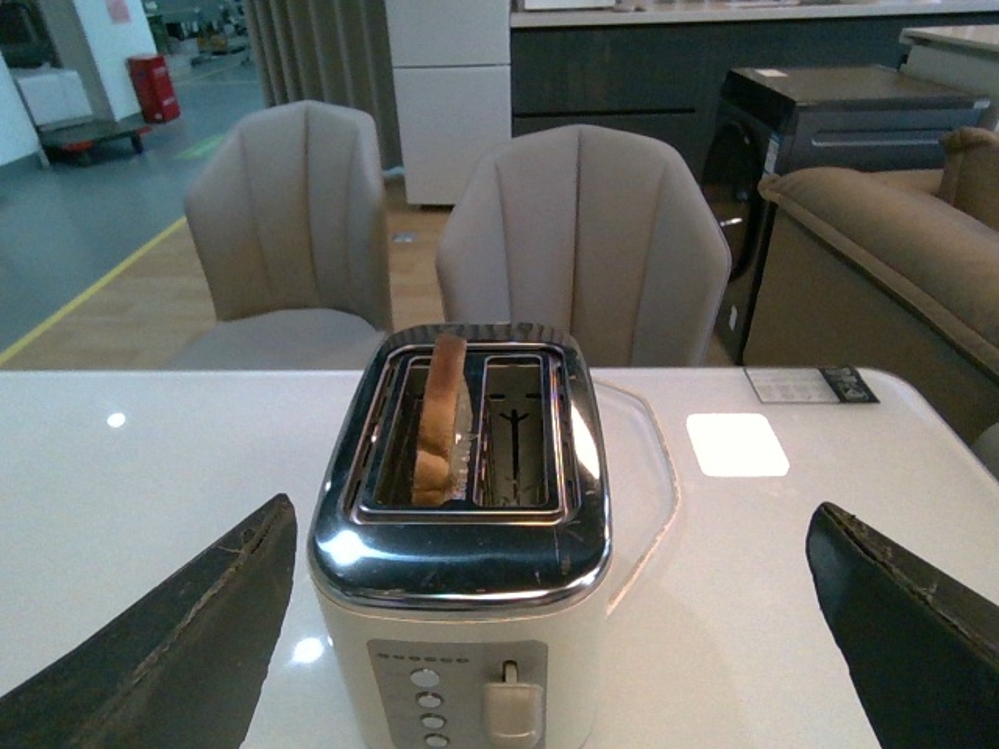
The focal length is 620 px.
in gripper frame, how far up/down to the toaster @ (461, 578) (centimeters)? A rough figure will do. It's 15 cm down in the gripper's frame.
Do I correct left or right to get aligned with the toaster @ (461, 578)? Left.
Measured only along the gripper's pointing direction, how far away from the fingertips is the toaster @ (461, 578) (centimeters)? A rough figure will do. Still 12 cm.
